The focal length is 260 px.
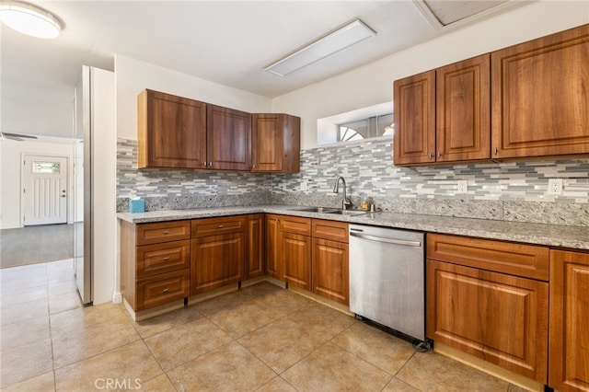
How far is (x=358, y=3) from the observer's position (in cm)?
192

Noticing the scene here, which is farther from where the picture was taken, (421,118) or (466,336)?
(421,118)

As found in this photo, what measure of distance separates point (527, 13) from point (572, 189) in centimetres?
131

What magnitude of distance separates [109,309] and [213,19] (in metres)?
2.80

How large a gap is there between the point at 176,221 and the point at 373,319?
6.32ft

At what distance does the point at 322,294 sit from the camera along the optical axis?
100 inches

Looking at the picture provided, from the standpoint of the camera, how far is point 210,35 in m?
2.33

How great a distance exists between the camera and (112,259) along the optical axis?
8.99 feet

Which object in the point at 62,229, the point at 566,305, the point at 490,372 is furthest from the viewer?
the point at 62,229

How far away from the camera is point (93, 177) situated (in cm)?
261

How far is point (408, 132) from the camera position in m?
2.23

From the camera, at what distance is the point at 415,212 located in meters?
2.47

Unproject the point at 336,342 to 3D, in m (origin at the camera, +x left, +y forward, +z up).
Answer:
(-0.32, 1.98, -1.11)

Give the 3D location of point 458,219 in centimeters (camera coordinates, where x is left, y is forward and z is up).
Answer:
(-131, 209, -19)

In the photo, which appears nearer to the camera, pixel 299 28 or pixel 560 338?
pixel 560 338

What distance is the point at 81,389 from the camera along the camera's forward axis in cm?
150

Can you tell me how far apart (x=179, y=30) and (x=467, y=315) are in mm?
3066

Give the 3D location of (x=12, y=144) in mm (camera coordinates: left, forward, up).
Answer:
(7328, 6816, 1351)

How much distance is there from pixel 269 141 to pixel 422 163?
1924 mm

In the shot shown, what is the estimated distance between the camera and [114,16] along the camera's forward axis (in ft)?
6.74

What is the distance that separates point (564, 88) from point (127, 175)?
3570mm

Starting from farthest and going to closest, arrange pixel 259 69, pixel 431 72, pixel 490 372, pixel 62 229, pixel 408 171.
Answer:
pixel 62 229 > pixel 259 69 > pixel 408 171 > pixel 431 72 > pixel 490 372

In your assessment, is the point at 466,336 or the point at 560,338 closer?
the point at 560,338
